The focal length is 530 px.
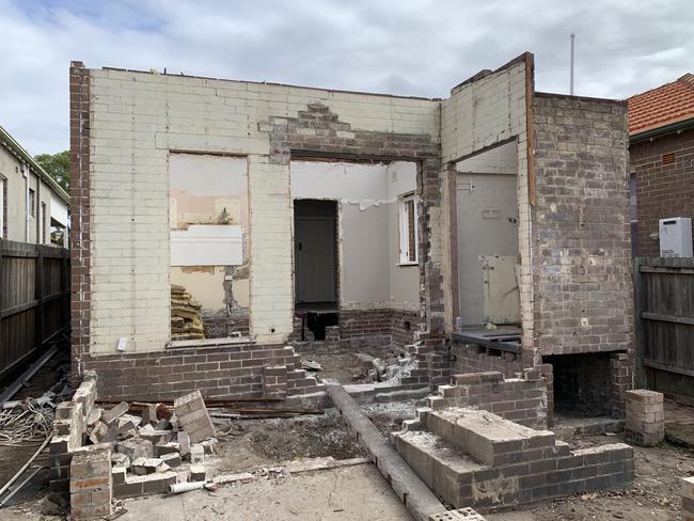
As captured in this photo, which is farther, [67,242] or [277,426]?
[67,242]

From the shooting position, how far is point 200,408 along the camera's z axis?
6.53m

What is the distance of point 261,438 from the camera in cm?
678

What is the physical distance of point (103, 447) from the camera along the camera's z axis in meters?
4.86

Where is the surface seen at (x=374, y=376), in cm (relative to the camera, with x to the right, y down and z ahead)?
(51, 216, 987)

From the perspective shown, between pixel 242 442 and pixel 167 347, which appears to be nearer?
pixel 242 442

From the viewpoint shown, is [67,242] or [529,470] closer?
[529,470]

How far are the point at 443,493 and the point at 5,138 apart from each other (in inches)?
492

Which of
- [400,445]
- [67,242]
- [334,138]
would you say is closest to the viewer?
[400,445]

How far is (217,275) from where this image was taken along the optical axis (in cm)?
1325

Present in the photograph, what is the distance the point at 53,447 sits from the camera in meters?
4.88

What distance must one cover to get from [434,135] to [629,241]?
3.62 meters

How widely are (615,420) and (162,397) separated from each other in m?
6.47

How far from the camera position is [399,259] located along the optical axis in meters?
13.8

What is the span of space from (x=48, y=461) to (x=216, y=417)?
7.09 ft

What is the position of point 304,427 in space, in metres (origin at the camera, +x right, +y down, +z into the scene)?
(-0.58, 2.32, 7.35)

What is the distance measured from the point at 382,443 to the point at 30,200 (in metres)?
14.8

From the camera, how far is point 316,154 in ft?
28.7

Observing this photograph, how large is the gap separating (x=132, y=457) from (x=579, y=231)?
6357 millimetres

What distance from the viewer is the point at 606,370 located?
786cm

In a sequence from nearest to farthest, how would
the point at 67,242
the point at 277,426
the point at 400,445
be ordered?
the point at 400,445, the point at 277,426, the point at 67,242

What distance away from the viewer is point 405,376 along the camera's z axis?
9.04m

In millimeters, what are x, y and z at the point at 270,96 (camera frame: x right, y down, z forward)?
(-1202, -2580, 8344)
